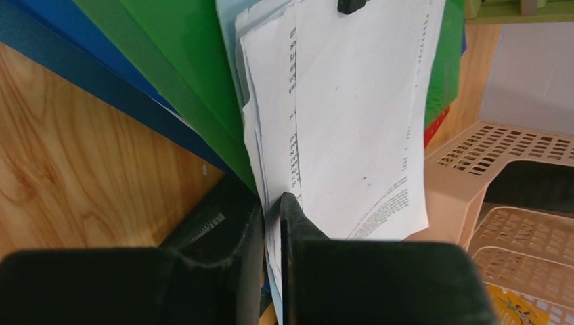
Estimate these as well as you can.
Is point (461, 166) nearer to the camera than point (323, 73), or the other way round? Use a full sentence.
In this photo, of point (323, 73) and point (461, 166), the one closer to the camera is point (323, 73).
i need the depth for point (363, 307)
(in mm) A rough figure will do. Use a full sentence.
Point (363, 307) has a depth from the camera of 29mm.
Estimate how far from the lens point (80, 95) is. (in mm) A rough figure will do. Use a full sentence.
The camera depth at point (80, 95) is 123mm.
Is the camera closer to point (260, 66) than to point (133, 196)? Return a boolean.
true
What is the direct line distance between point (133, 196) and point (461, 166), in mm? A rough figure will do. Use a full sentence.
The estimated distance from point (461, 166) to point (133, 196) is 401mm.
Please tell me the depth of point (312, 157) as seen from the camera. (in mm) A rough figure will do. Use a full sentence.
In camera coordinates, point (312, 157) has a depth of 145mm.
